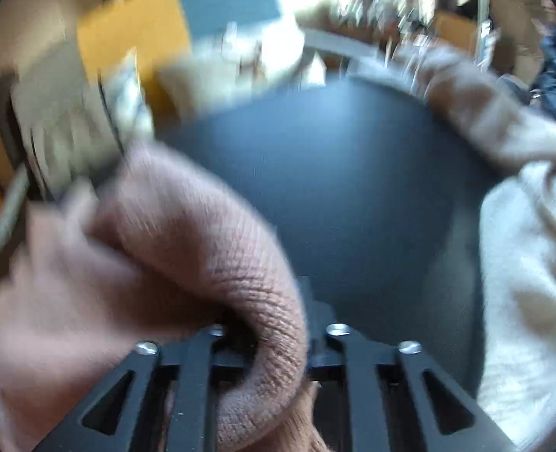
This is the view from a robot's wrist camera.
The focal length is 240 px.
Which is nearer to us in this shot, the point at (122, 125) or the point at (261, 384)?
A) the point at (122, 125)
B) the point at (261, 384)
B) the point at (261, 384)
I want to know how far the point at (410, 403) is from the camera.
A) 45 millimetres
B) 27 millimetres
A) 45 millimetres
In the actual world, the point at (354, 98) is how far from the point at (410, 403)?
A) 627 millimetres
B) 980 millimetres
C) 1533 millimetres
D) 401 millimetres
D) 401 millimetres
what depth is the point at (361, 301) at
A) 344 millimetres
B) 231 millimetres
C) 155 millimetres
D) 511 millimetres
C) 155 millimetres
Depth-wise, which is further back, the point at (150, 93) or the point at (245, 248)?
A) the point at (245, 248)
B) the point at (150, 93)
B) the point at (150, 93)
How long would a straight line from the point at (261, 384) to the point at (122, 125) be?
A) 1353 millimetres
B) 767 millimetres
B) 767 millimetres
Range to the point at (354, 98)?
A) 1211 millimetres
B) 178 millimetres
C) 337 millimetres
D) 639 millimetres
C) 337 millimetres
